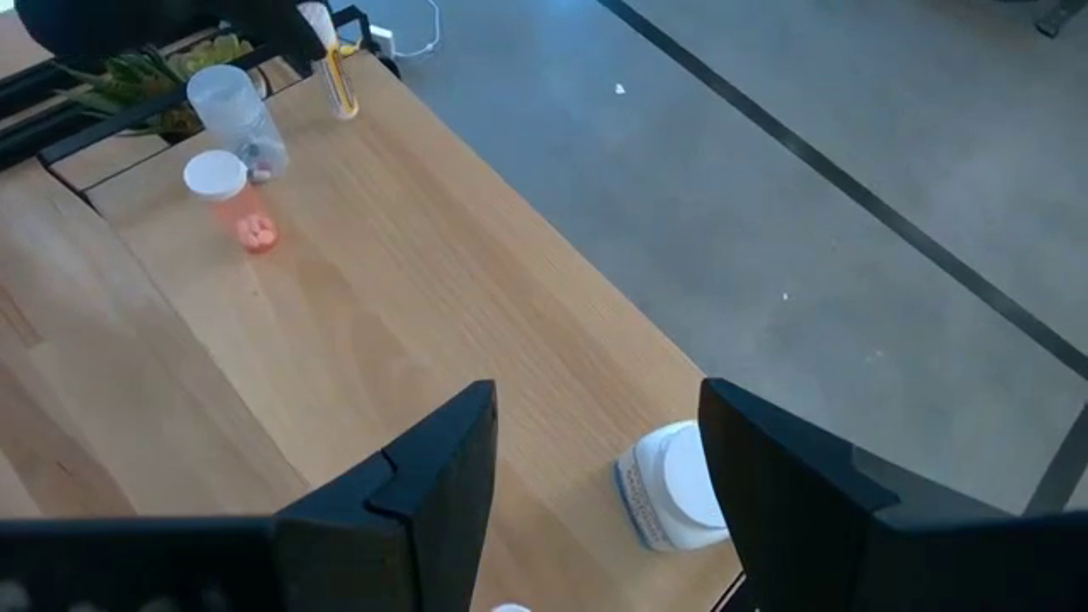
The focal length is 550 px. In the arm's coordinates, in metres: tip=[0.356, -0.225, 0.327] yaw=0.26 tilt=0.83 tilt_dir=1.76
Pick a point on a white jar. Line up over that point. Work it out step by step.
White jar: pixel (663, 476)
Spot straight below the gripper: (545, 513)
Offset right in the picture ≈ 0.040 m
Offset up in the picture ≈ 0.006 m
Picture right, in the arm's axes = (cos(yaw), sin(yaw)) = (cos(0.26), sin(0.26)) = (0.966, 0.257)
Picture up, in the arm's axes = (-sin(yaw), cos(yaw)) = (-0.257, 0.966)
Move = offset right × picture right + offset up × picture up = 0.040 × (0.966, 0.257) + 0.006 × (-0.257, 0.966) = (0.037, 0.016) m
New position = tip + move = (0.356, -0.225) + (0.037, 0.016) = (0.393, -0.209) m
Distance to move = √(0.037² + 0.016²) = 0.040 m
Lined up before moving (within 0.02 m)? 0.040 ≥ 0.02, so no
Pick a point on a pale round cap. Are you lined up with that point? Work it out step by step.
Pale round cap: pixel (213, 169)
Spot straight below the gripper: (545, 513)
Offset right in the picture ≈ -0.169 m
Offset up in the picture ≈ 0.145 m
Picture right, in the arm's axes = (cos(yaw), sin(yaw)) = (cos(0.26), sin(0.26)) = (0.966, 0.257)
Picture up, in the arm's axes = (-sin(yaw), cos(yaw)) = (-0.257, 0.966)
Move = offset right × picture right + offset up × picture up = -0.169 × (0.966, 0.257) + 0.145 × (-0.257, 0.966) = (-0.201, 0.097) m
New position = tip + move = (0.356, -0.225) + (-0.201, 0.097) = (0.155, -0.128) m
Distance to move = √((-0.201)² + 0.097²) = 0.223 m
Lined up (within 0.02 m)? 0.223 ≥ 0.02, so no
